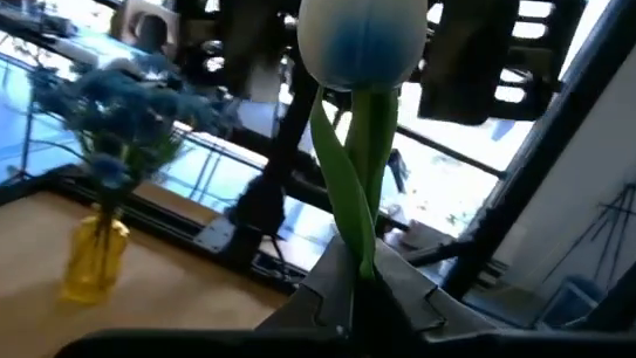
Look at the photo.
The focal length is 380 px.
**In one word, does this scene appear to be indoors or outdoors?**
Indoors

**Pixel (585,231) is less than 5m from camera, true? True or false?**
True

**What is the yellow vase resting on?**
The yellow vase is resting on a light brown tabletop.

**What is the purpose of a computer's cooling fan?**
A cooling fan moves air through a computer to carry heat away from its components.

**Which is at less depth: pixel (505,323) or pixel (433,38)?**
pixel (433,38)

**Pixel (91,62) or the green stem at (355,233): which one is farther away from the camera?**
pixel (91,62)

**Would you say pixel (609,131) or pixel (255,240) is farther from the camera?**
pixel (609,131)

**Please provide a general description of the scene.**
A gripper with dark fingers holds a white and blue tulip by its green stem in the foreground. To the left, a yellow vase of blue flowers stands on a light brown surface. Dark frames and equipment appear behind them against a bright background.

